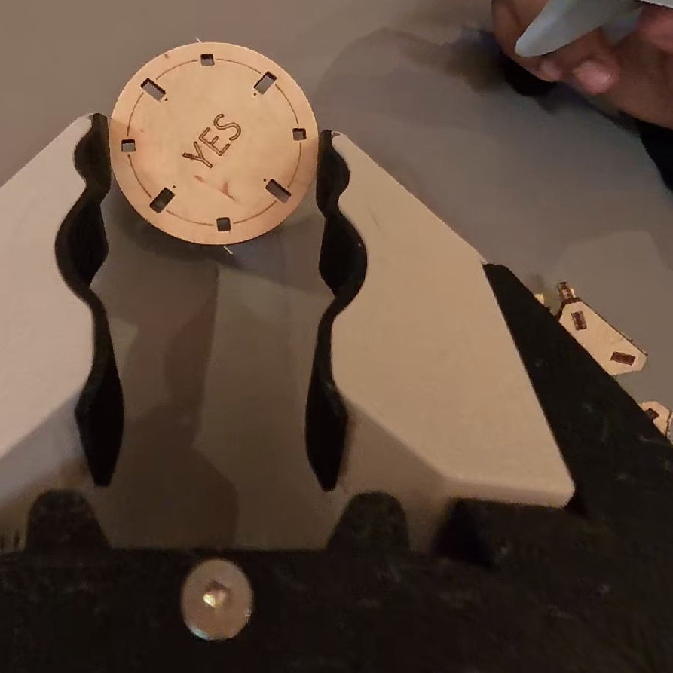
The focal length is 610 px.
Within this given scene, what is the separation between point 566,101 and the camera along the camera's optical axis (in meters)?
0.285

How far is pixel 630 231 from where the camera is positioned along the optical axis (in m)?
0.278

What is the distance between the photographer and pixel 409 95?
233 millimetres

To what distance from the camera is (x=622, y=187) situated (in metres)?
0.284

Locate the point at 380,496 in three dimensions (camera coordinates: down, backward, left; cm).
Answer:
(1.5, -6.8, -0.4)

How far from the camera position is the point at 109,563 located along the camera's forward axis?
5.6 cm

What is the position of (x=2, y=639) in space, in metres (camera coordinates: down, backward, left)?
(0.023, -0.051, 0.027)

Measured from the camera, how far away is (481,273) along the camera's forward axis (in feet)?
0.313

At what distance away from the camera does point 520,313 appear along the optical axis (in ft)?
0.297

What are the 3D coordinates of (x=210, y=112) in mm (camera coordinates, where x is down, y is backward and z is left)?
(-56, -140, 31)

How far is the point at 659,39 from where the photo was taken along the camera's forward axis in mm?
178

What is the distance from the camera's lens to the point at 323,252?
0.119 m
